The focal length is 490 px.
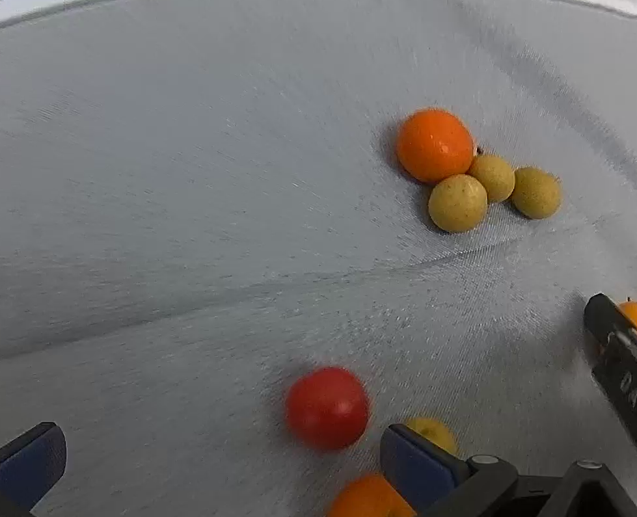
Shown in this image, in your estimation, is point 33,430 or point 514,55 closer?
point 33,430

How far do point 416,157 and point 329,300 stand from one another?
7.9 centimetres

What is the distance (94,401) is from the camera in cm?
15.9

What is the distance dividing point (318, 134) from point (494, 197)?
3.52 inches

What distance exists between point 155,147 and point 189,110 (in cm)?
2.6

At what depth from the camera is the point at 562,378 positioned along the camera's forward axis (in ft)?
0.657

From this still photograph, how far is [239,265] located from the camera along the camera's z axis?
0.626 feet

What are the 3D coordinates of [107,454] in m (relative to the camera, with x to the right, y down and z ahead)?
(-0.075, 0.071, 0.152)

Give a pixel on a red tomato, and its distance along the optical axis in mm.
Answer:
[326, 407], 160 mm

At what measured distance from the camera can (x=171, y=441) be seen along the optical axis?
159 millimetres

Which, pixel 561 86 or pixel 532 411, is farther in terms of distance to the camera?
pixel 561 86

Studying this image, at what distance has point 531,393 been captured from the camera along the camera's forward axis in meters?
0.194

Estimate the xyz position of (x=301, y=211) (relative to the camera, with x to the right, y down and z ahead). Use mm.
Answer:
(-7, -20, 205)

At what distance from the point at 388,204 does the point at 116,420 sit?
0.478 ft

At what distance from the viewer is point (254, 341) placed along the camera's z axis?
0.180 metres

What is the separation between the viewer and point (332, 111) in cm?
22.9

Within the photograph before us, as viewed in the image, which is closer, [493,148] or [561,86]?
[493,148]

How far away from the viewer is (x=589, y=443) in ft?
0.626
